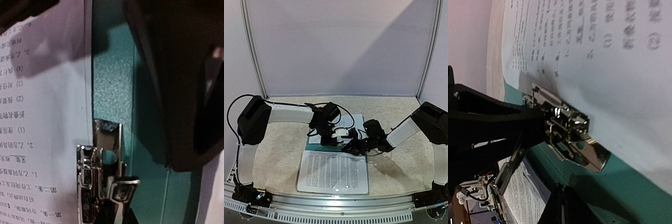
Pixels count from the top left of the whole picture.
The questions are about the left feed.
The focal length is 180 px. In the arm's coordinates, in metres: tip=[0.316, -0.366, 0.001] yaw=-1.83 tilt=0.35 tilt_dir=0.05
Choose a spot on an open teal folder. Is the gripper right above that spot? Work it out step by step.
Open teal folder: pixel (111, 79)
Going straight down, the gripper lands at: (116, 213)
Gap right in the image ≈ -0.004 m
Gap up in the image ≈ 0.077 m
Image right, in the arm's axes = (cos(yaw), sin(yaw)) = (cos(-1.83), sin(-1.83)) = (-0.256, -0.967)
Image up, in the arm's axes = (-sin(yaw), cos(yaw)) = (0.967, -0.256)
Move = gap right × image right + gap up × image up = -0.004 × (-0.256, -0.967) + 0.077 × (0.967, -0.256) = (0.075, -0.016) m
New position = tip + move = (0.316, -0.366) + (0.075, -0.016) = (0.391, -0.382) m
Length of the move = √(0.075² + (-0.016)²) = 0.077 m
Lined up (within 0.02 m)? 0.077 ≥ 0.02, so no
